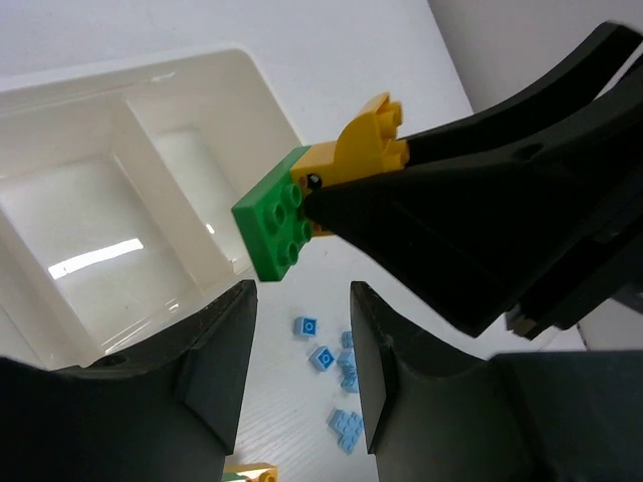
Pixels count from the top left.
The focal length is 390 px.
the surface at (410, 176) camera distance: 13 cm.
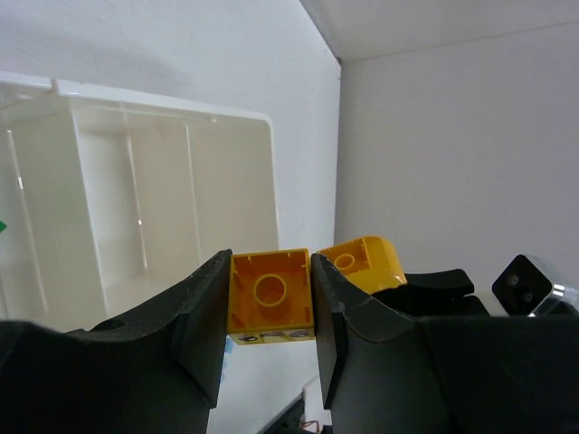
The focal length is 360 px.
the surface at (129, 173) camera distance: 29 cm.
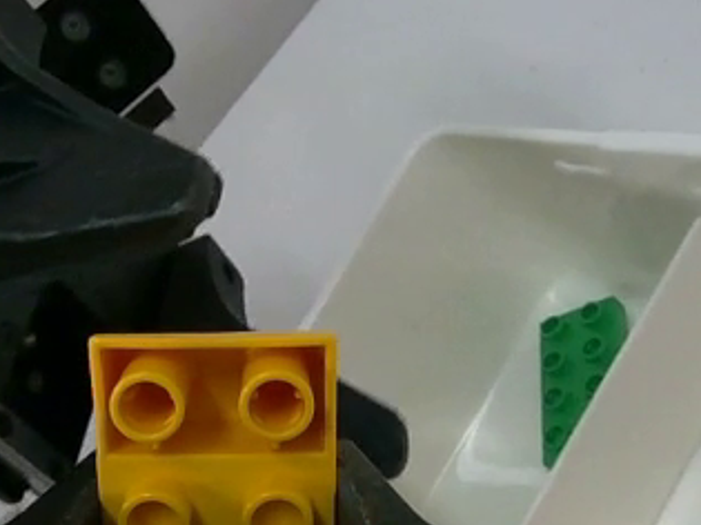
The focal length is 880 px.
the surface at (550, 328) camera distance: 35 cm.
